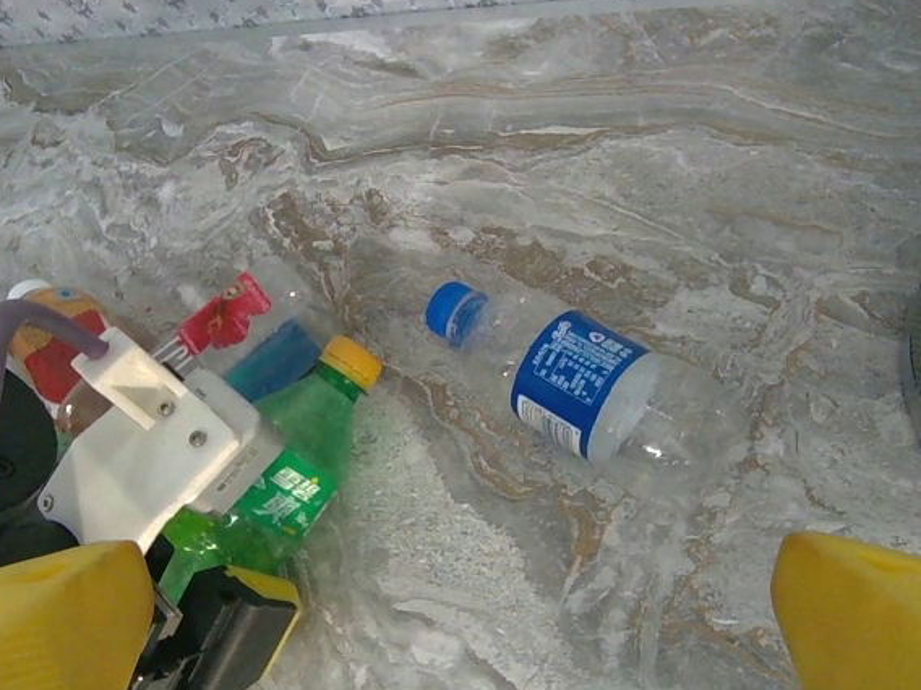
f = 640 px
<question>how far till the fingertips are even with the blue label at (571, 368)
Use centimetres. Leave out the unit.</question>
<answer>16.3</answer>
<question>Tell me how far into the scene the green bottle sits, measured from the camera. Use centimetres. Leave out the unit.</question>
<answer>28.0</answer>
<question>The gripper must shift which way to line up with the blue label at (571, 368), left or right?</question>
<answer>right</answer>
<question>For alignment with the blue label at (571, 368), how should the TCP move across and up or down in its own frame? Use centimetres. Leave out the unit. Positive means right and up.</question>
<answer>[4.8, -5.5]</answer>
